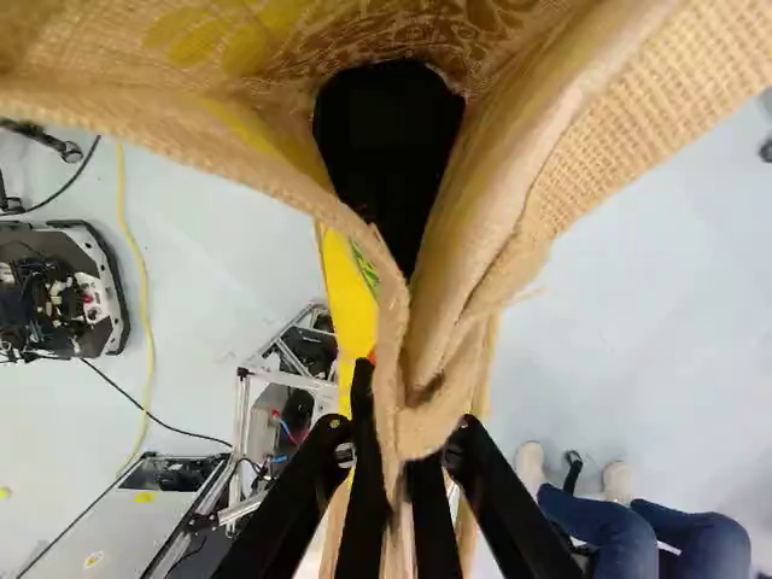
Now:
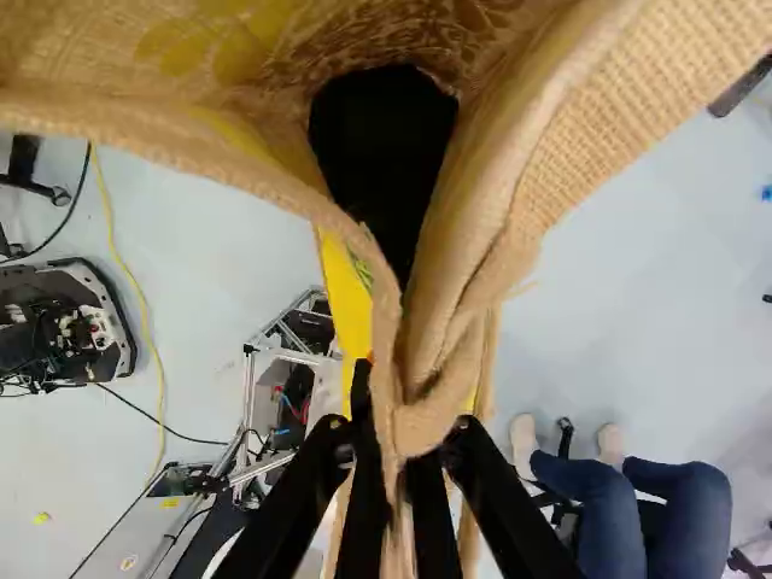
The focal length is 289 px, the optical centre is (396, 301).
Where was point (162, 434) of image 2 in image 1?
[143, 421]
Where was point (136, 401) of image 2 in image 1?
[122, 382]
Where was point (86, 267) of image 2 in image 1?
[88, 232]
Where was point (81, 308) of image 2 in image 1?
[77, 275]
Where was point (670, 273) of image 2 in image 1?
[700, 312]
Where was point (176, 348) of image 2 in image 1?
[173, 330]
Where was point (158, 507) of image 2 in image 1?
[130, 500]
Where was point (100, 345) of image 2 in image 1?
[92, 318]
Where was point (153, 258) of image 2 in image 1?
[163, 232]
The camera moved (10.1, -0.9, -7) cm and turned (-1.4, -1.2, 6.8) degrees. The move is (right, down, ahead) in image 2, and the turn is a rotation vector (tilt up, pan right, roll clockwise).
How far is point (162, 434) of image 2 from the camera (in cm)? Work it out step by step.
In image 1: (143, 421)
Lens distortion: small
Corrected for the turn = (143, 421) rotated by (1.4, 1.2, -6.8) degrees = (171, 439)
Shift in x = 171 - 162 = 9 px, too small to triangulate
Estimated depth ≈ 146.0 cm
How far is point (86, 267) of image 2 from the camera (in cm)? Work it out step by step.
In image 1: (88, 232)
Lens distortion: too large to triangulate
Estimated depth ≈ 112.8 cm
